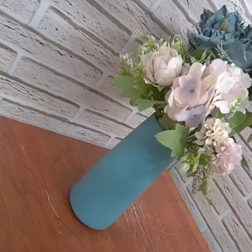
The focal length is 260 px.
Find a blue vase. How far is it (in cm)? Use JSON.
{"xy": [117, 171], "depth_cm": 41.7}
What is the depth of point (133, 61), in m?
0.336
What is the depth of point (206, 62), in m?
0.348
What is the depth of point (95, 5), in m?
0.452
